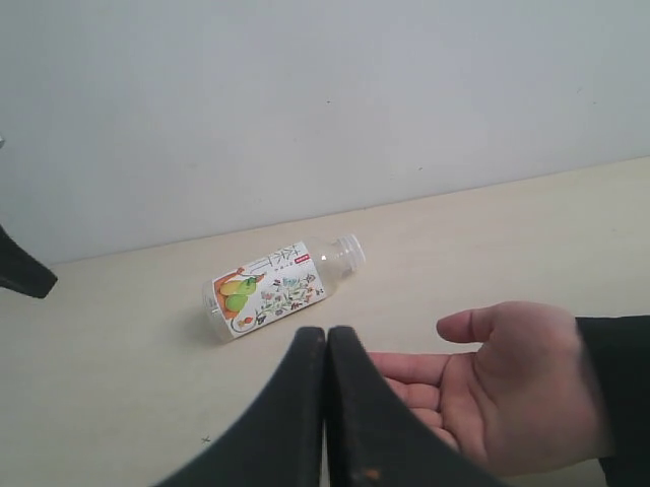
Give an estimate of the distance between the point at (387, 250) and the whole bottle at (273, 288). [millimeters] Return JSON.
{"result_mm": 133}
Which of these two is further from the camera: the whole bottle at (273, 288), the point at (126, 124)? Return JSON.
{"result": "point at (126, 124)"}
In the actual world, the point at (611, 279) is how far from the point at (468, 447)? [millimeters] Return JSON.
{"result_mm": 254}
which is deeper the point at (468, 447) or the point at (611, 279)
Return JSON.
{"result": "point at (611, 279)"}
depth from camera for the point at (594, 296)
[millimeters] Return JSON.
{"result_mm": 393}
